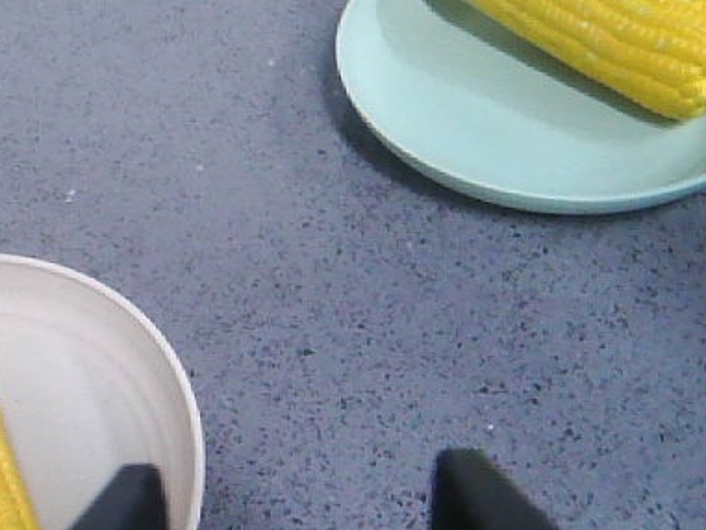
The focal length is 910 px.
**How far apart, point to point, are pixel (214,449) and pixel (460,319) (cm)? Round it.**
Just about 10cm.

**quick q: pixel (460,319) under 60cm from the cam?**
yes

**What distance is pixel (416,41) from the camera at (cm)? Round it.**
I'd say 44cm.

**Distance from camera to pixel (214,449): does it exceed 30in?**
no

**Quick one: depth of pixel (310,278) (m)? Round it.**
The depth is 0.36m.

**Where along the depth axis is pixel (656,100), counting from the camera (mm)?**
It's roughly 388mm from the lens.

